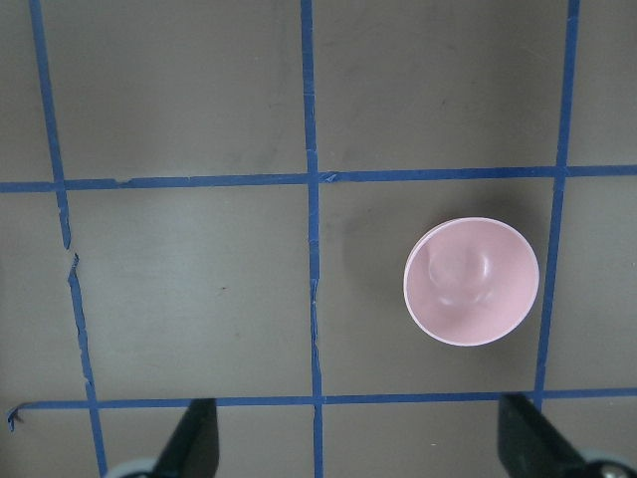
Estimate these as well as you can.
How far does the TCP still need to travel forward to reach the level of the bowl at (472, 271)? 299 mm
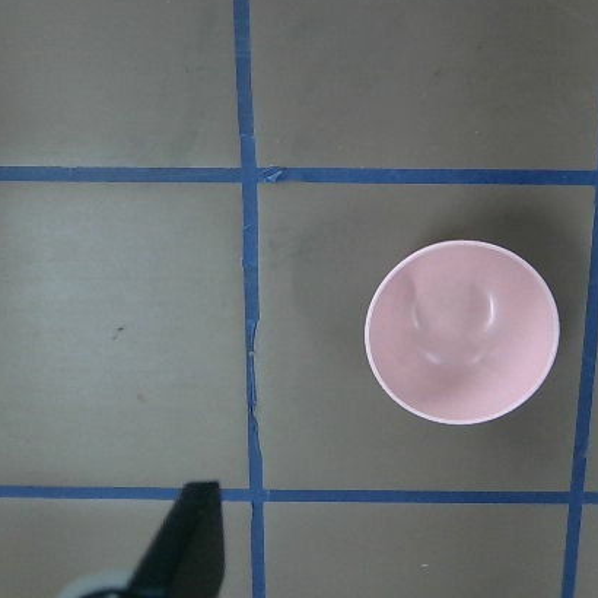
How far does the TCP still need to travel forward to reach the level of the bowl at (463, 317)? 305 mm
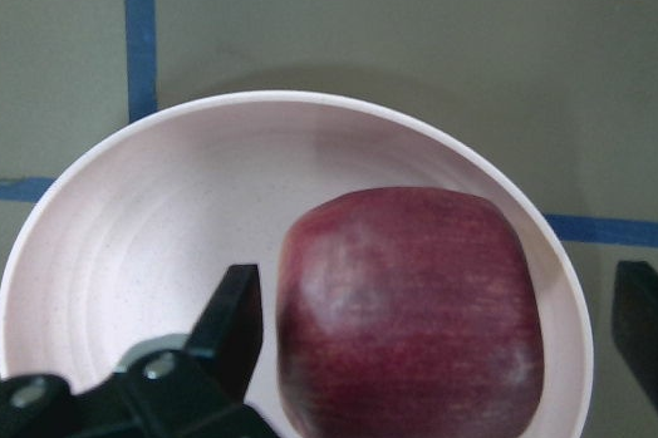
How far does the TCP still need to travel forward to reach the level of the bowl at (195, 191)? 44 mm
